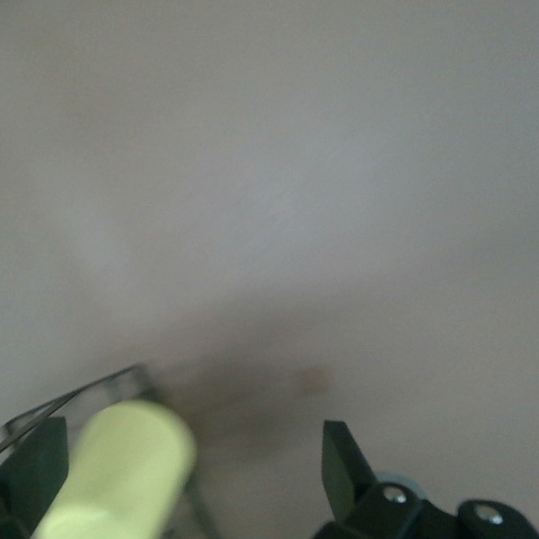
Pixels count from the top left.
Is the yellow cup at pixel column 124, row 472 beyond where the jaws end up after a 200 millimeters advance along their pointing direction? (Y/N) Answer: N
What is the two-direction offset between the gripper axis and the yellow cup at pixel column 124, row 472? Answer: left: 44 millimeters, down: 56 millimeters
